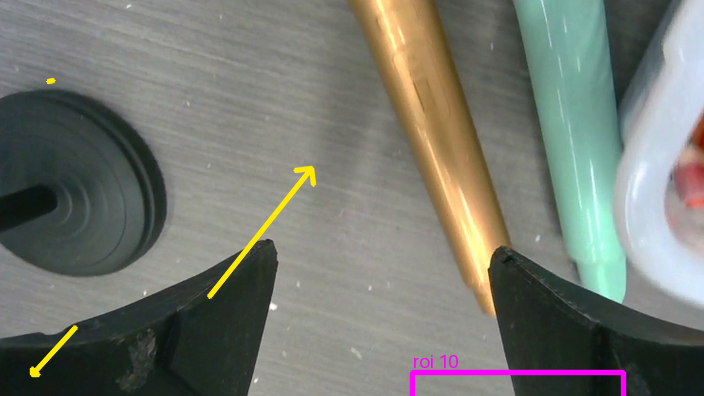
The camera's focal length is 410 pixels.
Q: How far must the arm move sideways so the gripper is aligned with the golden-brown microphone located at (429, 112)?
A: right by 2.1cm
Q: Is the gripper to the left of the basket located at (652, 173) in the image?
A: yes
